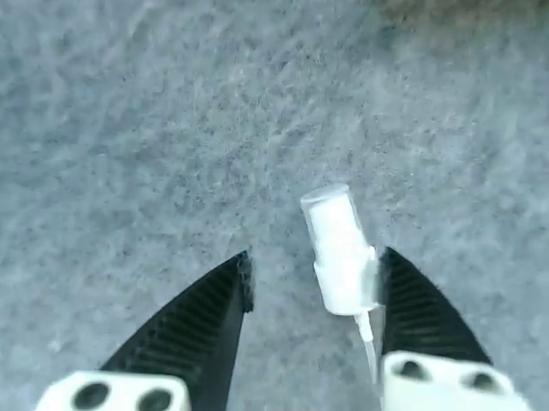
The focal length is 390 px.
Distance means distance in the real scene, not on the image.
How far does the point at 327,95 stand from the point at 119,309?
0.11 meters

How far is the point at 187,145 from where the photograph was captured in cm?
13.5

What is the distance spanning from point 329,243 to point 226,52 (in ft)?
0.24

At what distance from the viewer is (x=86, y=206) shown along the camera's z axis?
14.3 cm

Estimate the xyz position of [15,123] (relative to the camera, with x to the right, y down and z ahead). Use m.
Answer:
(-0.090, -0.028, 0.135)

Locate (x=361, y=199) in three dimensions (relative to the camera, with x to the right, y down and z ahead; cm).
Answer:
(3.1, -0.2, 13.7)

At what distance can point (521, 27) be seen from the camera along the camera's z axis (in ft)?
0.39

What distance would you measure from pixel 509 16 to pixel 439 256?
8.1 cm

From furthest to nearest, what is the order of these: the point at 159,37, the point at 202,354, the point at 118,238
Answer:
1. the point at 118,238
2. the point at 159,37
3. the point at 202,354

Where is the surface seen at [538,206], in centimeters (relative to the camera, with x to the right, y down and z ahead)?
(9.2, 0.1, 13.5)

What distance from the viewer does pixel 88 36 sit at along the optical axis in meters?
0.13

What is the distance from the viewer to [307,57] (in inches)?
4.93

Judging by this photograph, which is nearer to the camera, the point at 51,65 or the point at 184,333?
the point at 184,333

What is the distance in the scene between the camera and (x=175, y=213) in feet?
0.47

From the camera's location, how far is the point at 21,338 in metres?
0.16

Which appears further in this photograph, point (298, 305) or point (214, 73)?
point (298, 305)

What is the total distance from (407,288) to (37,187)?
0.429 ft

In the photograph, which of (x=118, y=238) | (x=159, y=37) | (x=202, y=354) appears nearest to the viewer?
(x=202, y=354)

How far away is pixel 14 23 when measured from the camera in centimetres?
12.6

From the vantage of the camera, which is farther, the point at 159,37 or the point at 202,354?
the point at 159,37

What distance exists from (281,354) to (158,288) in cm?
5.6

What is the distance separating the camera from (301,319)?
0.15 meters
